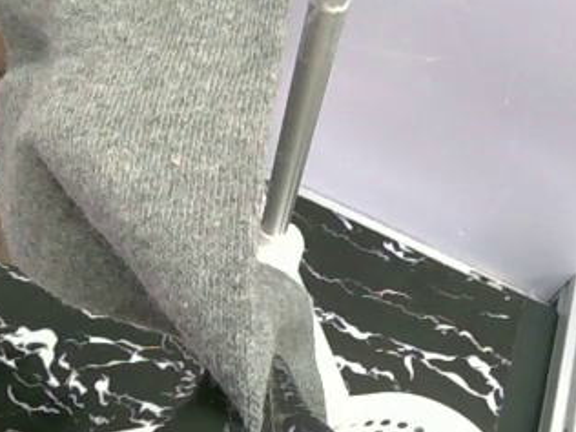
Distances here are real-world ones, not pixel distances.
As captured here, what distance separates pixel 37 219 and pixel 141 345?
419 mm

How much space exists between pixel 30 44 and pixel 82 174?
4.1 centimetres

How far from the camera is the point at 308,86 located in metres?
0.468

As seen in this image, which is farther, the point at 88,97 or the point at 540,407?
the point at 540,407

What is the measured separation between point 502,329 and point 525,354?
0.102 feet

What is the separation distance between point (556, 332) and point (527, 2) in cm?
29.9

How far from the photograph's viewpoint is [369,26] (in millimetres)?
619

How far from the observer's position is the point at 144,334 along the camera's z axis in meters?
0.541

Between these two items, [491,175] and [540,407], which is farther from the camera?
[491,175]

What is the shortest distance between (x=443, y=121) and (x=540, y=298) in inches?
8.85

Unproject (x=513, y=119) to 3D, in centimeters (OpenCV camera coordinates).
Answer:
(19.3, -8.2, 62.4)

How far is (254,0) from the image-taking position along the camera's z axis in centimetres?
13.2

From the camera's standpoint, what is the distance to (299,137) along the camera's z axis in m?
0.501

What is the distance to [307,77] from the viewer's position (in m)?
0.462

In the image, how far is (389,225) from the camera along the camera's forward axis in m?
0.752

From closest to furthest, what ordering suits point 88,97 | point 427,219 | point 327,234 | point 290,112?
point 88,97, point 290,112, point 327,234, point 427,219

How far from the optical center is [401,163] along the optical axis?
2.283ft

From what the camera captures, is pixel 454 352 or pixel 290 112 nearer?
pixel 290 112

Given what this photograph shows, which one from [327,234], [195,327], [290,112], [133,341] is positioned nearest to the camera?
[195,327]

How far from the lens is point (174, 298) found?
0.351 feet

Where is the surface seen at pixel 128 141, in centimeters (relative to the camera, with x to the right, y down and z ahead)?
(-2.7, -1.3, 12.3)

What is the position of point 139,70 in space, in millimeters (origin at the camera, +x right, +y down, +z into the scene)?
(-27, -26, 131)
